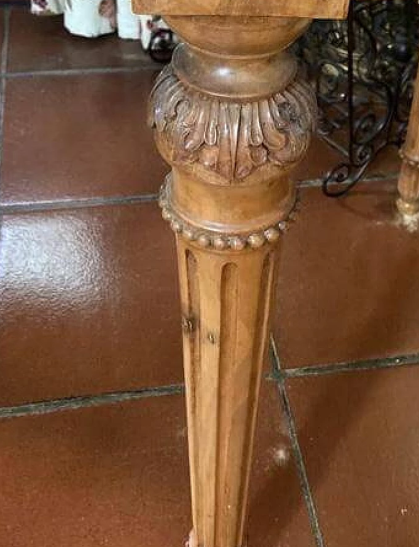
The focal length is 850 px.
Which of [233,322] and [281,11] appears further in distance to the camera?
[233,322]

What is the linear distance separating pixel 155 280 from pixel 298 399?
0.84ft

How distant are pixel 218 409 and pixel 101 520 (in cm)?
33

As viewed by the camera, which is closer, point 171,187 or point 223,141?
point 223,141

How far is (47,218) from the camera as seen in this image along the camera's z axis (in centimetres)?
122

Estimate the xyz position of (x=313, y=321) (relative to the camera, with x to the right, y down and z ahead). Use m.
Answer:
(0.13, 0.06, 1.09)

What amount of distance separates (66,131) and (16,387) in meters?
0.50

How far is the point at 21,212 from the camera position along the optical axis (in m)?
1.23

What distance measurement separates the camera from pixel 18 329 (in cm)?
108

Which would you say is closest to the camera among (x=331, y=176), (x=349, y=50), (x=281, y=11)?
(x=281, y=11)

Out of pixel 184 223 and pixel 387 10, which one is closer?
pixel 184 223

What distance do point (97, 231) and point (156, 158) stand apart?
185 millimetres

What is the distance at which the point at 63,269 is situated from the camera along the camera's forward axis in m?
1.15

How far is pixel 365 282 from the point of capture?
1.14 metres

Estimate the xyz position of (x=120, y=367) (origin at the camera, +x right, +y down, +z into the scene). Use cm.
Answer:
(-11, 11, 104)

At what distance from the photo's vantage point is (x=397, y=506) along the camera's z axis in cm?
91

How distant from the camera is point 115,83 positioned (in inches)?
57.9

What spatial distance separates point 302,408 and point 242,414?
14.4 inches

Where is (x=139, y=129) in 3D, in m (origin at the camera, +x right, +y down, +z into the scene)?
(-0.11, -0.23, 1.38)

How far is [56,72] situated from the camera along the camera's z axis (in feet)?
4.88

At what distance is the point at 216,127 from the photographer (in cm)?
46

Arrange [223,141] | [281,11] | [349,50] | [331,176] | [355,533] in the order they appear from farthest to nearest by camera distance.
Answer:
[331,176] > [349,50] > [355,533] > [223,141] > [281,11]

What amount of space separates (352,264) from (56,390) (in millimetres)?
423
